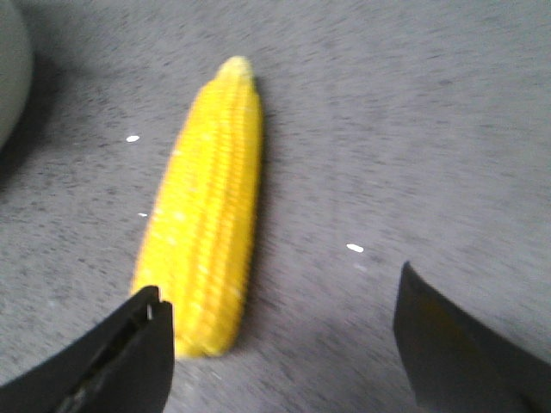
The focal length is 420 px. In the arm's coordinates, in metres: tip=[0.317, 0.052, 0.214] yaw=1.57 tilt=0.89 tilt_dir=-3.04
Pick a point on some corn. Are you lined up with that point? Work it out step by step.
Corn: at (198, 240)
Where the gripper would land if lowered straight down: (310, 370)
Gap right in the picture ~ -0.047 m
Gap up in the picture ~ 0.052 m
Picture right, in the arm's axes = (cos(yaw), sin(yaw)) = (cos(1.57), sin(1.57)) = (0.001, 1.000)
Picture up, in the arm's axes = (-sin(yaw), cos(yaw)) = (-1.000, 0.001)
Move = gap right * picture right + gap up * picture up = -0.047 * (0.001, 1.000) + 0.052 * (-1.000, 0.001) = (-0.052, -0.047) m
Target = tip + move = (0.317, 0.052) + (-0.052, -0.047) = (0.265, 0.005) m
Distance to move = sqrt((-0.052)**2 + (-0.047)**2) = 0.070 m
Lined up (within 0.02 m)? 0.070 >= 0.02, so no
